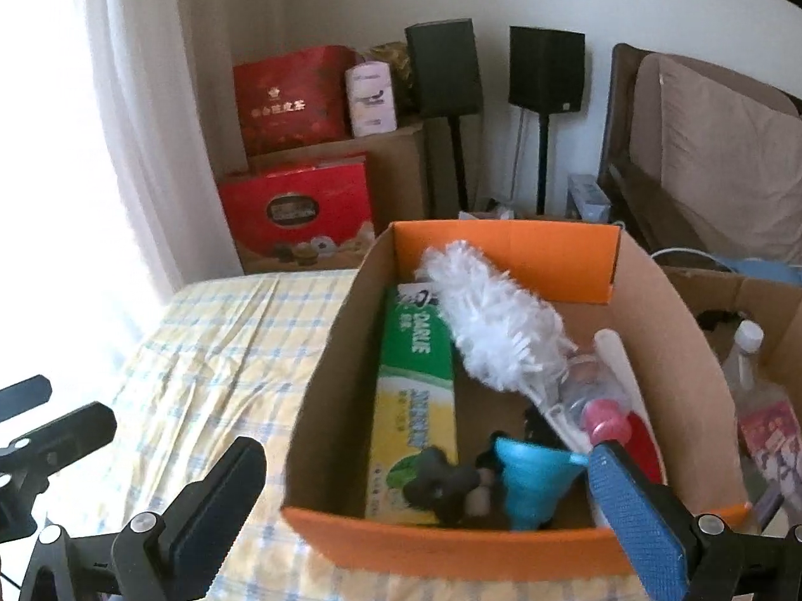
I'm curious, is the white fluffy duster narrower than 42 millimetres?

no

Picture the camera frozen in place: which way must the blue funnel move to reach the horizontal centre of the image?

left

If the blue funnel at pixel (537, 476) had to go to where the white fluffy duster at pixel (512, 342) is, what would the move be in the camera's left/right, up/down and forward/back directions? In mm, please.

3 millimetres to the left, then 72 millimetres up, then 60 millimetres forward

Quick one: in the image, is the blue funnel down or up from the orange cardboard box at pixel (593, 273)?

down

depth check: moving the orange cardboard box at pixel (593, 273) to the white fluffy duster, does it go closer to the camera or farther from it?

closer

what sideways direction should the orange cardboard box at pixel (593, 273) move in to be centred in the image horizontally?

left

